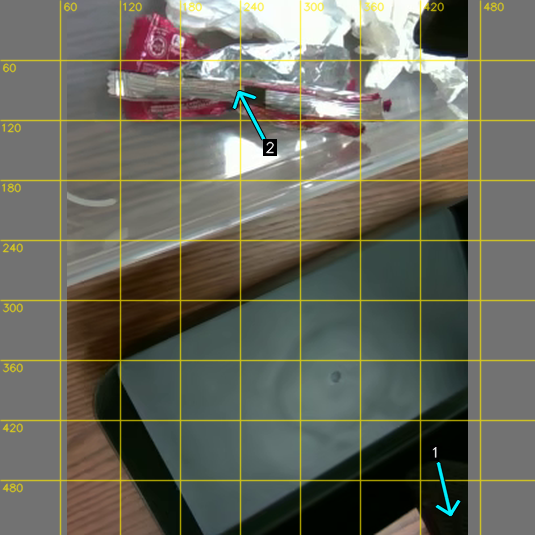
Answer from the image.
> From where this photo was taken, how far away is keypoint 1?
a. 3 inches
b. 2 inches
a.
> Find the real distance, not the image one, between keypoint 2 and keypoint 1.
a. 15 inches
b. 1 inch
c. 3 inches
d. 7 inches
d.
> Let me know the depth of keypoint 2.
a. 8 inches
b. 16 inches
a.
